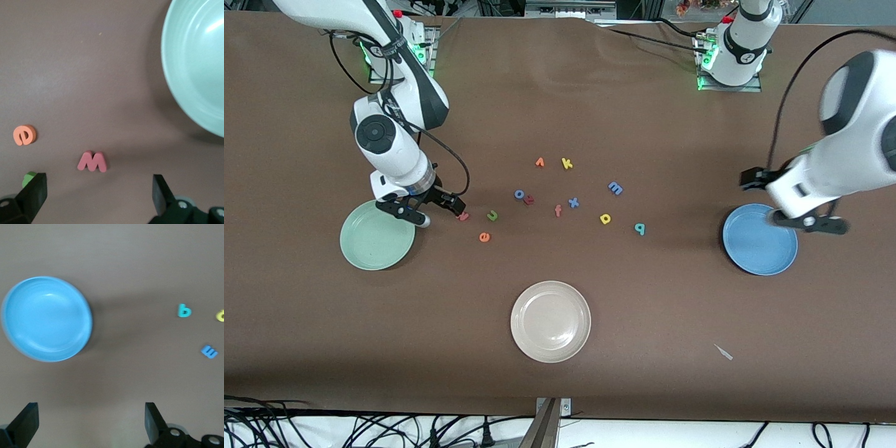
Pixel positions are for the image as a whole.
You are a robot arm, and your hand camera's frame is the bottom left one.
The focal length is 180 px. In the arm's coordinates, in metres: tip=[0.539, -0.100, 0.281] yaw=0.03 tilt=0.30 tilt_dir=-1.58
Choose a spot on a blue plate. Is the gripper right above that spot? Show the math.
Blue plate: at (46, 318)
Where the gripper would land: (100, 318)
Offset right in the image: about -0.126 m
Offset up in the image: about 0.005 m
Image right, in the arm's axes = (cos(yaw), sin(yaw)) = (cos(0.03), sin(0.03)) = (1.000, 0.030)
Image up, in the arm's axes = (-sin(yaw), cos(yaw)) = (-0.030, 1.000)
Move = offset right * image right + offset up * image up = -0.126 * (1.000, 0.030) + 0.005 * (-0.030, 1.000) = (-0.126, 0.001) m
Target = tip + move = (0.539, -0.100) + (-0.126, 0.001) = (0.413, -0.099) m
Length of the move = sqrt((-0.126)^2 + 0.001^2) = 0.126 m
Lined up (within 0.02 m)? 0.126 >= 0.02, so no
